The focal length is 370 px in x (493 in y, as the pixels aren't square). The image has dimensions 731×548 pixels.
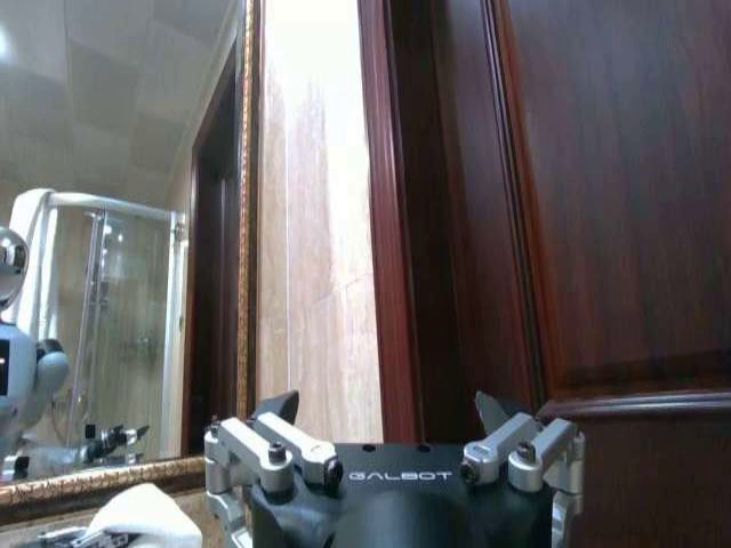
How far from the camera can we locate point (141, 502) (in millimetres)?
540

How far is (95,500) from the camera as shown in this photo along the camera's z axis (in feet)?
1.979
